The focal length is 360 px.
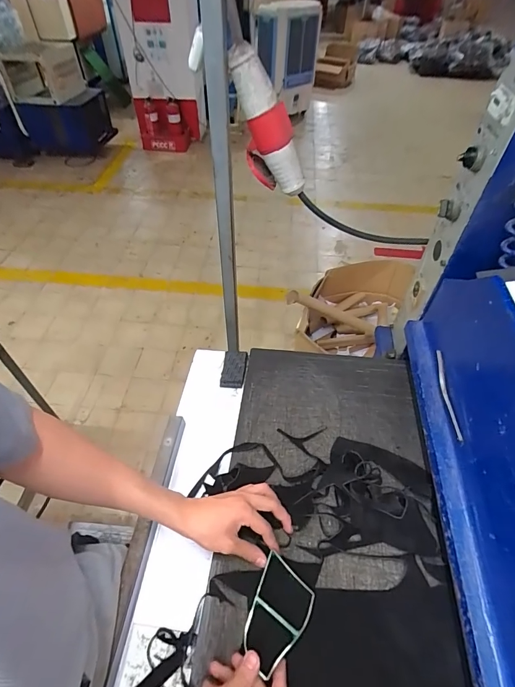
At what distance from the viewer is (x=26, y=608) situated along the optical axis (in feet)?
0.865

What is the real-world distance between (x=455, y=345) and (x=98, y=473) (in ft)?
1.678

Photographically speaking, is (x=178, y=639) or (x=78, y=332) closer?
(x=178, y=639)

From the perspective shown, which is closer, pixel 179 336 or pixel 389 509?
pixel 389 509

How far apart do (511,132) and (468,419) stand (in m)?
0.352

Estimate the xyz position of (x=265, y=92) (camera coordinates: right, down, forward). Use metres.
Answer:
(0.012, -0.379, 0.546)

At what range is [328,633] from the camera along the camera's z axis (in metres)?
0.454

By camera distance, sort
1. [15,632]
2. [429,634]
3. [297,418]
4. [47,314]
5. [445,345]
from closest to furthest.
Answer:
[15,632] < [429,634] < [445,345] < [297,418] < [47,314]

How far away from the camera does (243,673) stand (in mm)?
389

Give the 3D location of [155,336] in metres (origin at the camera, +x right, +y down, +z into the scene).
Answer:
(-0.598, -0.042, 2.110)

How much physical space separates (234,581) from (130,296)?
2020mm

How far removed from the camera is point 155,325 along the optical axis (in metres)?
2.140

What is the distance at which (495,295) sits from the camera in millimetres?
420

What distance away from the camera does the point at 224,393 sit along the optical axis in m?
0.710

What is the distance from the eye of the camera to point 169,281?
2.329m

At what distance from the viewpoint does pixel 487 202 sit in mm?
500

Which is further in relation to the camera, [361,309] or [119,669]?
[361,309]

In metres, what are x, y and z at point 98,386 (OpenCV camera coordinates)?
(-0.840, 0.227, 1.904)

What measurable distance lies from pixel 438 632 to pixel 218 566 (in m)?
0.281

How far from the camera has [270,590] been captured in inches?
17.64

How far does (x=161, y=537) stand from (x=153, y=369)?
150.9 cm

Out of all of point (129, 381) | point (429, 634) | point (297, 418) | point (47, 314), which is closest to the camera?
point (429, 634)

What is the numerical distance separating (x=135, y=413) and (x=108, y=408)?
0.150 m
